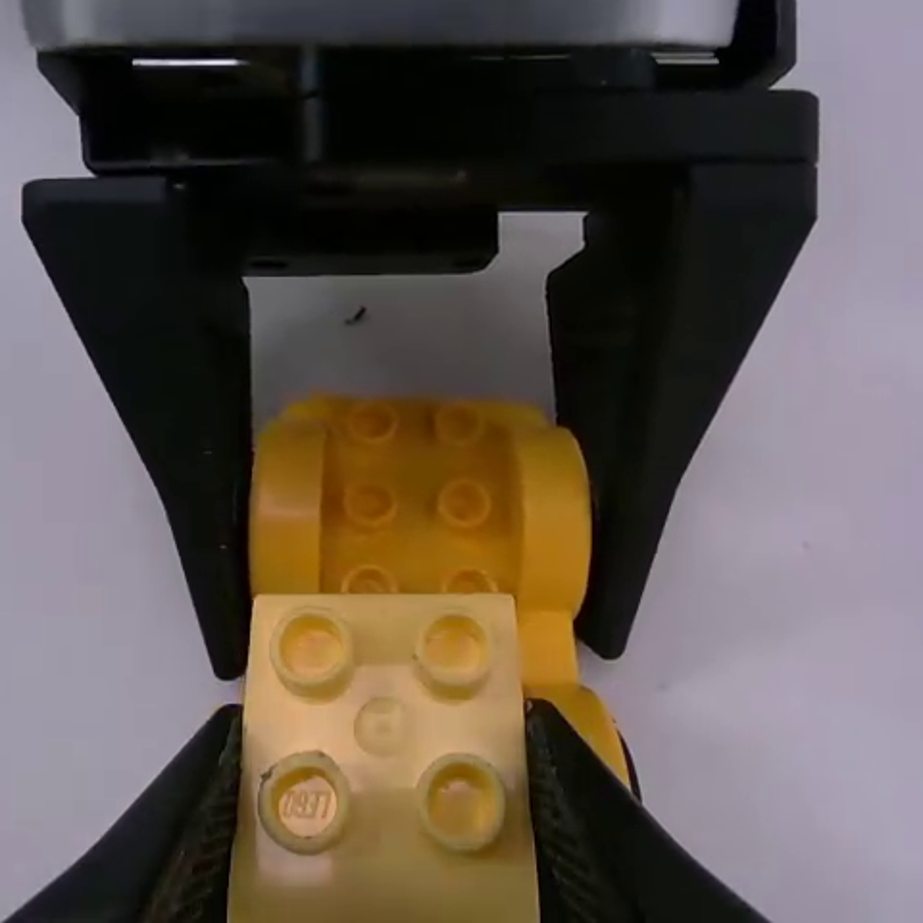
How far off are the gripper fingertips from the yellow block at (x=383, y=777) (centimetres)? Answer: 1.4
